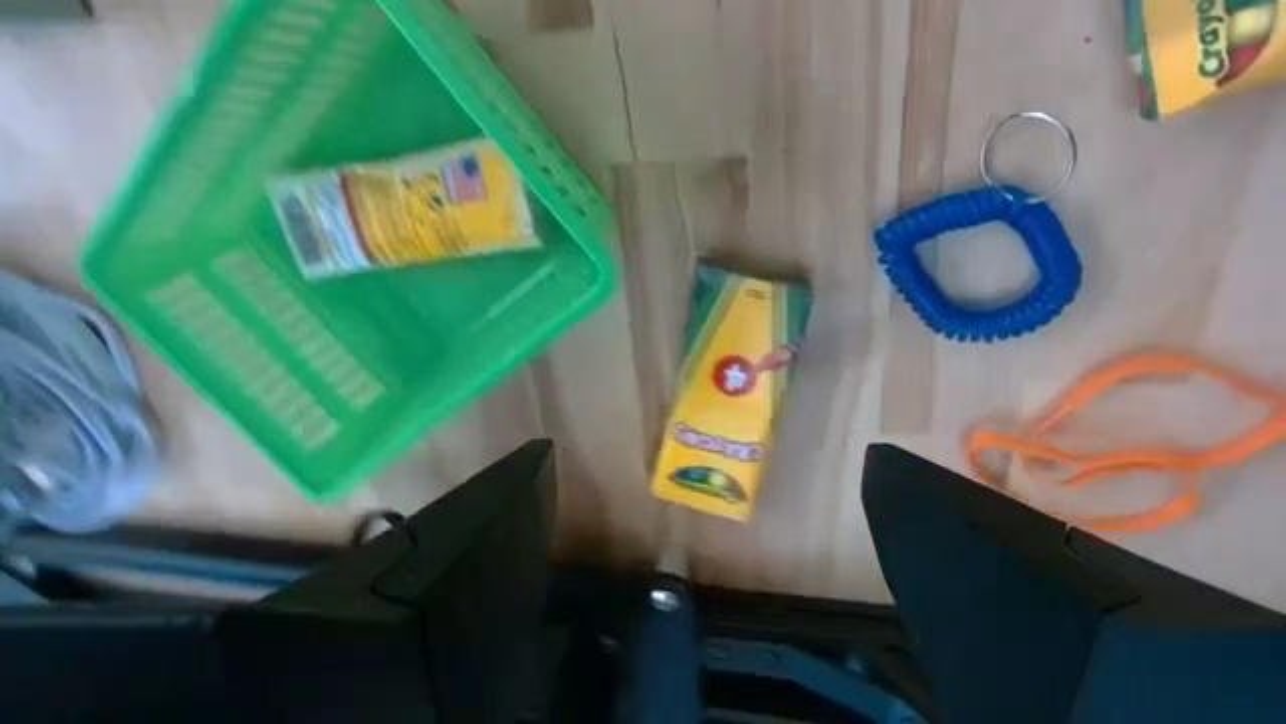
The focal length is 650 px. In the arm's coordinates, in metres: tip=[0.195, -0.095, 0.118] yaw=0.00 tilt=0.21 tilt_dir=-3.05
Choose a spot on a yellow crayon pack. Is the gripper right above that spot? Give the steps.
Yellow crayon pack: pixel (748, 320)
Going straight down, the gripper lands at: (749, 307)
Offset right in the picture ≈ 0.000 m
Offset up in the picture ≈ -0.004 m
Picture right, in the arm's axes = (cos(yaw), sin(yaw)) = (cos(0.00), sin(0.00)) = (1.000, 0.000)
Picture up, in the arm's axes = (-sin(yaw), cos(yaw)) = (0.000, 1.000)
Move = offset right × picture right + offset up × picture up = 0.000 × (1.000, 0.000) + (-0.004) × (0.000, 1.000) = (0.000, -0.004) m
Goal = tip + move = (0.195, -0.095) + (0.000, -0.004) = (0.195, -0.099) m
Distance to move = √(0.000² + (-0.004)²) = 0.004 m
Lined up (within 0.02 m)? 0.004 < 0.02, so yes
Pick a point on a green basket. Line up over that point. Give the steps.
Green basket: pixel (336, 81)
Going straight down, the gripper lands at: (749, 307)
Offset right in the picture ≈ -0.134 m
Offset up in the picture ≈ 0.070 m
Picture right, in the arm's axes = (cos(yaw), sin(yaw)) = (cos(0.00), sin(0.00)) = (1.000, 0.000)
Picture up, in the arm's axes = (-sin(yaw), cos(yaw)) = (0.000, 1.000)
Move = offset right × picture right + offset up × picture up = -0.134 × (1.000, 0.000) + 0.070 × (0.000, 1.000) = (-0.134, 0.070) m
Goal = tip + move = (0.195, -0.095) + (-0.134, 0.070) = (0.061, -0.025) m
Distance to move = √((-0.134)² + 0.070²) = 0.151 m
Lined up before moving (within 0.02 m)? 0.151 ≥ 0.02, so no
